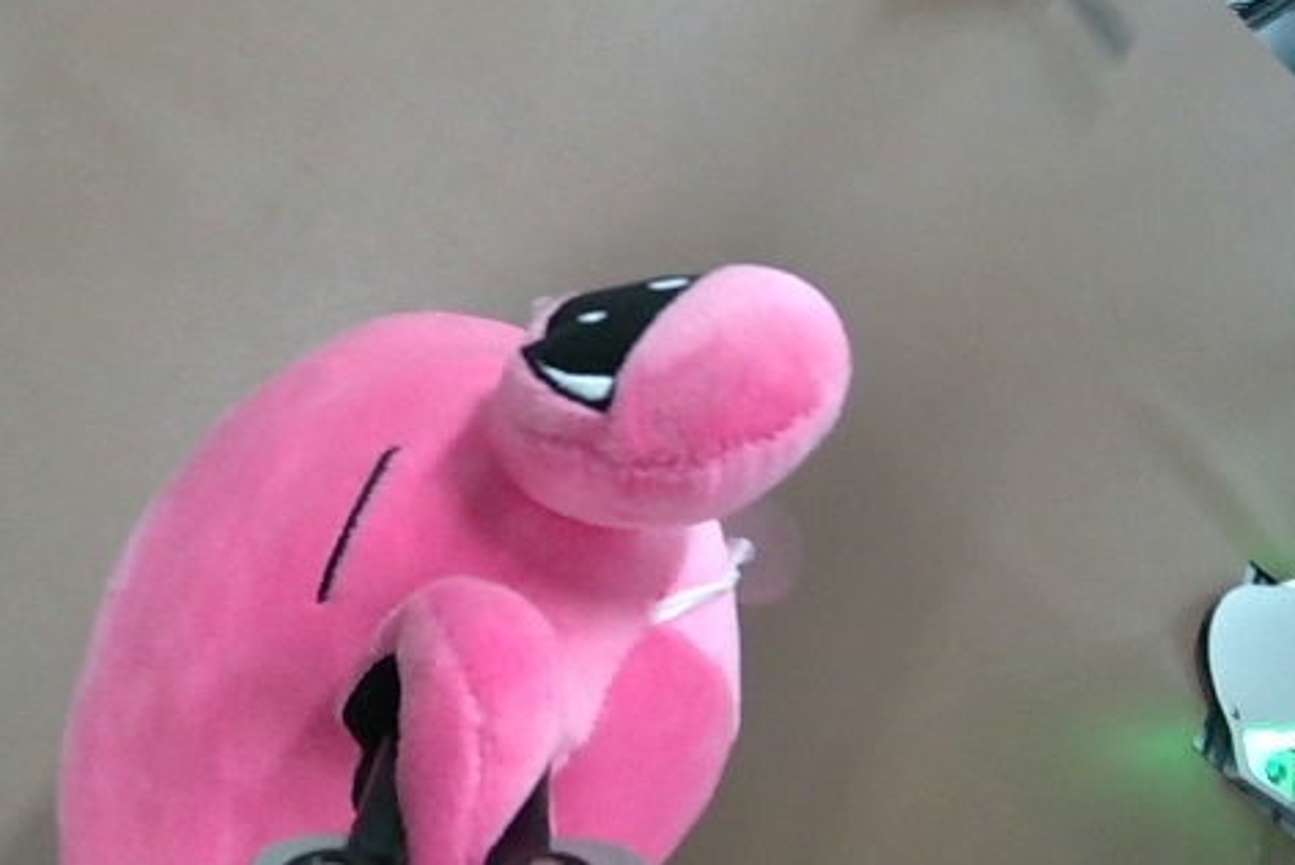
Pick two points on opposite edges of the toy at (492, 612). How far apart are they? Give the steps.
True span ~ 11.6 cm
Edges: (184, 465), (736, 729)
Span in pixels = sqrt((736 - 184)**2 + (729 - 465)**2) = 612 px
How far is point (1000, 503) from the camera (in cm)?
76.5
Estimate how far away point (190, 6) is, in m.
0.642
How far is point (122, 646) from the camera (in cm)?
19.3
